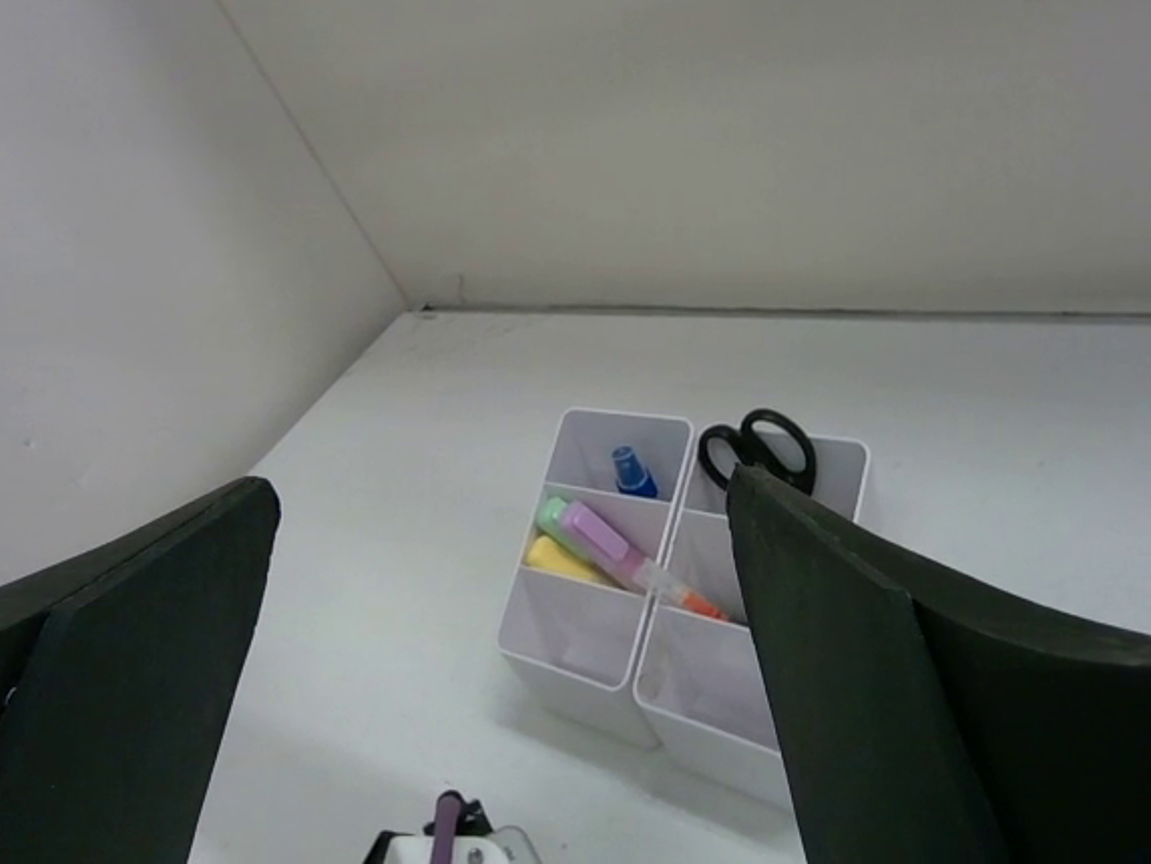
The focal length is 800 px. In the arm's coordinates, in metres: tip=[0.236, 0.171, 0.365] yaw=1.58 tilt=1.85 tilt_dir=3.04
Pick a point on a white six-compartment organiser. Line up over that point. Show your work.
White six-compartment organiser: at (647, 672)
Spot straight below the gripper: below the image
Offset right in the image ~ -0.036 m
Offset up in the image ~ 0.160 m
Image right, in the arm's axes = (cos(yaw), sin(yaw)) = (cos(1.58), sin(1.58)) = (-0.009, 1.000)
Image up, in the arm's axes = (-sin(yaw), cos(yaw)) = (-1.000, -0.009)
Move = offset right * image right + offset up * image up = -0.036 * (-0.009, 1.000) + 0.160 * (-1.000, -0.009) = (-0.160, -0.037) m
Goal = tip + move = (0.236, 0.171) + (-0.160, -0.037) = (0.076, 0.134) m
Distance to move = sqrt((-0.160)**2 + (-0.037)**2) = 0.164 m
Lined up to begin with (within 0.02 m)? 0.164 >= 0.02, so no
